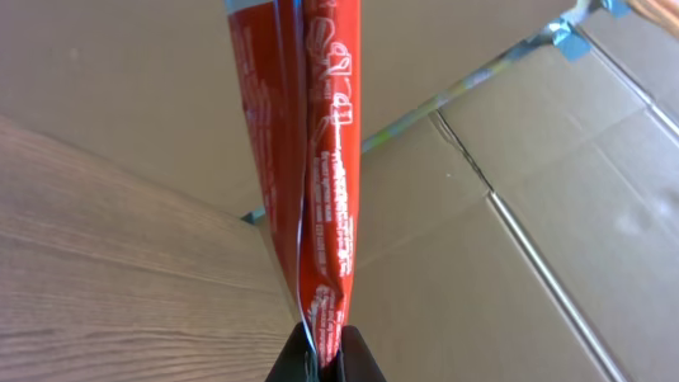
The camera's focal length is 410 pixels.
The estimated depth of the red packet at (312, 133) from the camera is 7.6 centimetres.
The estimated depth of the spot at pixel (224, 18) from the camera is 47.0 centimetres.
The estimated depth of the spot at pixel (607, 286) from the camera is 64.2 centimetres.
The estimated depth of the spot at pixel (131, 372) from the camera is 38.7 centimetres.
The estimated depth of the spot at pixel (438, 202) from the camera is 79.1 centimetres.
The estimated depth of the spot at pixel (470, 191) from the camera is 77.7 centimetres.
